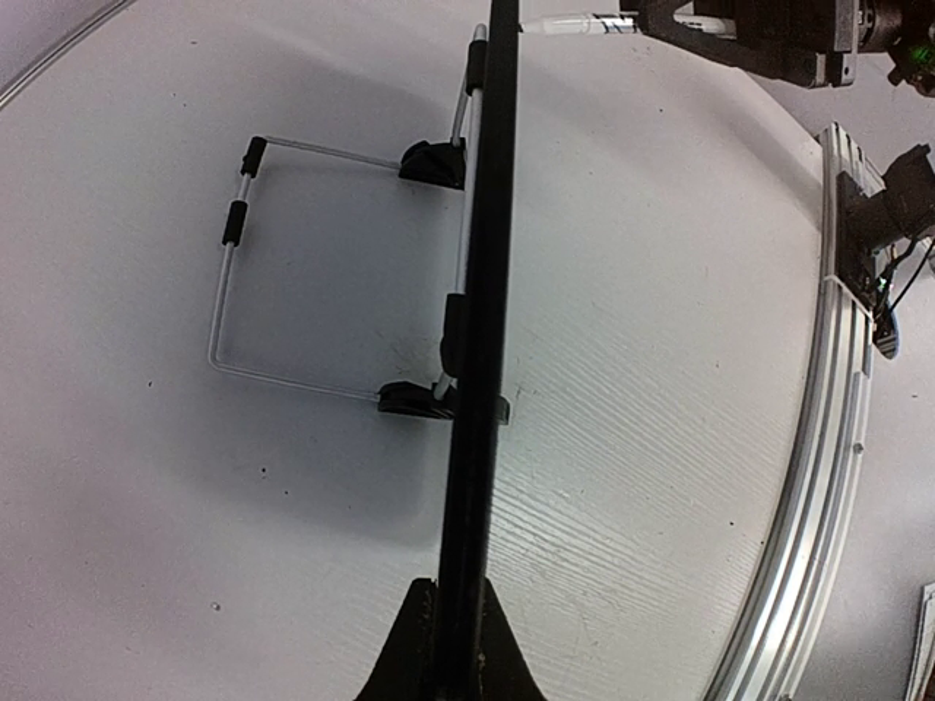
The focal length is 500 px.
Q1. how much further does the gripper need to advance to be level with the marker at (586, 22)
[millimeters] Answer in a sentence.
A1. The forward distance from the fingertips along the approach axis to the marker at (586, 22) is 145 mm.

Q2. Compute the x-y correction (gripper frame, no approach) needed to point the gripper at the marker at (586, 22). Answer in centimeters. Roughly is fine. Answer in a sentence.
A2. To center the marker at (586, 22) on the tool axis, the gripper moves 5 cm to the right and 13 cm up.

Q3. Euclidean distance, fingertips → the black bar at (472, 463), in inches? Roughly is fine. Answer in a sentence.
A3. The black bar at (472, 463) sits 2 in from the gripper's fingertips.

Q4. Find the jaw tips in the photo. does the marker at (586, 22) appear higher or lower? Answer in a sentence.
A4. The marker at (586, 22) is higher in the photo.

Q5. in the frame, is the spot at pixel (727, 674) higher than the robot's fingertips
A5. No.

